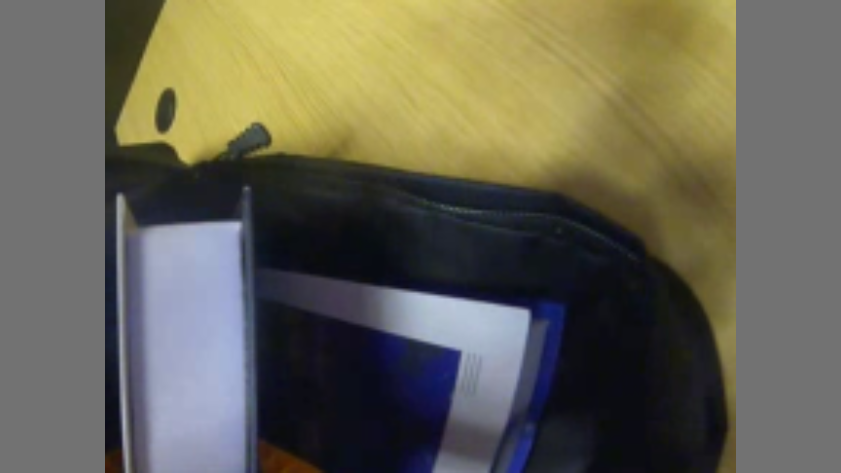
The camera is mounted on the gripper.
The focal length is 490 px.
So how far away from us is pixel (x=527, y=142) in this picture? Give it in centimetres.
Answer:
Approximately 23.2 cm
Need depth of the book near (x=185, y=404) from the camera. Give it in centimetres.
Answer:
Approximately 10.0 cm
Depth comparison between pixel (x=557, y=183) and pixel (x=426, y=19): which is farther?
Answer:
Pixel (x=426, y=19)
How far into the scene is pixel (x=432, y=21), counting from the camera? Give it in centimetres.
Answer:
Approximately 25.6 cm
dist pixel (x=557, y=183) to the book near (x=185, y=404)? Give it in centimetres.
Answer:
Approximately 19.1 cm
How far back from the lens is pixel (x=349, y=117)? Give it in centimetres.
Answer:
Approximately 30.1 cm
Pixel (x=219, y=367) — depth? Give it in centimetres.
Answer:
Approximately 10.6 cm
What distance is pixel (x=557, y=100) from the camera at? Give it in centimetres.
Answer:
Approximately 22.0 cm
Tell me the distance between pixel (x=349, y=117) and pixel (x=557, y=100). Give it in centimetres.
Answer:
Approximately 14.3 cm
